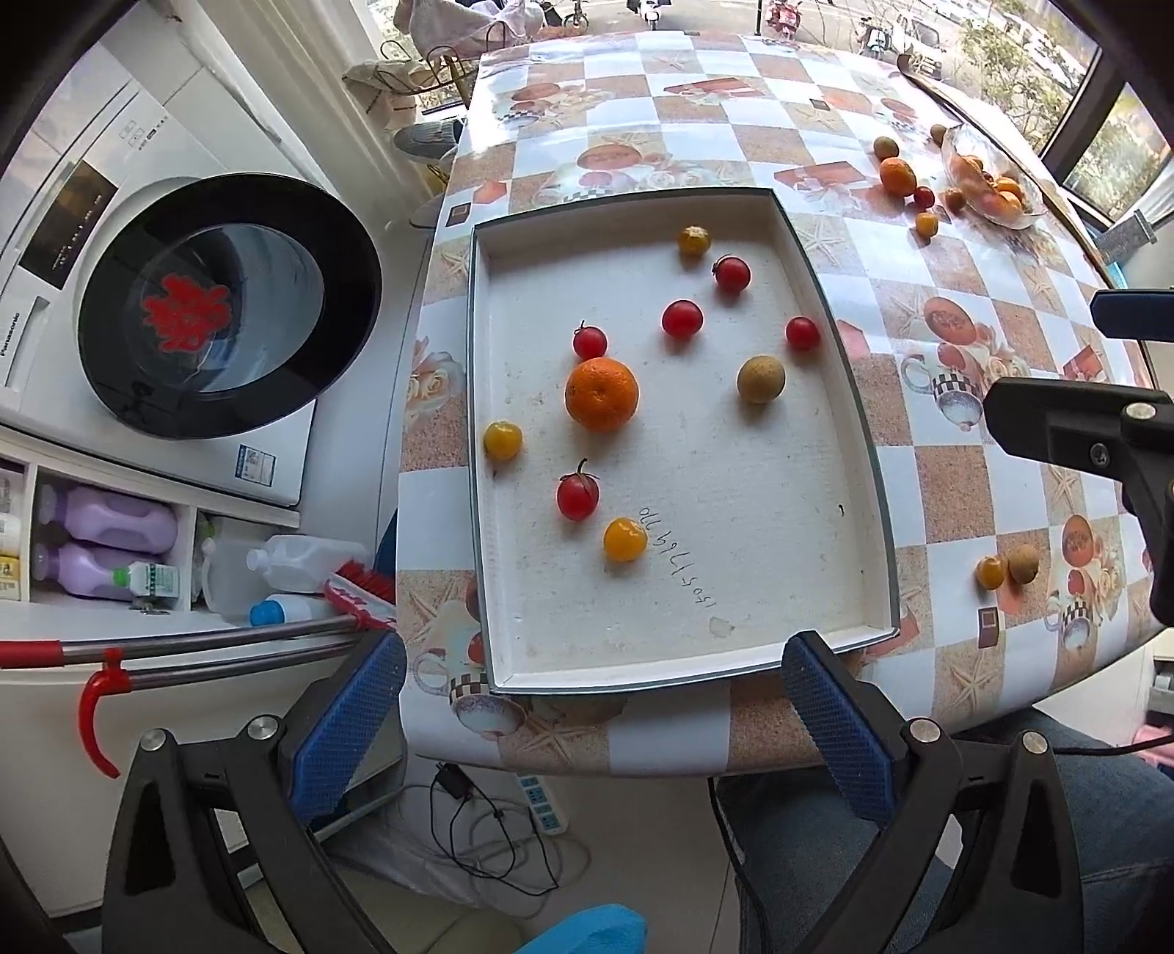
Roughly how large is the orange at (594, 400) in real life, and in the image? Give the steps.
True size ≈ 3.9 cm
Endpoints: (575, 421), (628, 367)
Size in the image = √((628 - 575)² + (421 - 367)²) = 76 px
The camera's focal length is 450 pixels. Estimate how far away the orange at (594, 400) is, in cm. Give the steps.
Distance = focal length · true size / size in the image = 450 · 3.9 / 76 = 23.1 cm
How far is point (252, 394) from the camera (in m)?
0.600
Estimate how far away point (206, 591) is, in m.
0.616
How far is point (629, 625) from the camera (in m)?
0.230
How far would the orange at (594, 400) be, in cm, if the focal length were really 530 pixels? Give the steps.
Distance = focal length · true size / size in the image = 530 · 3.9 / 76 = 27.2 cm
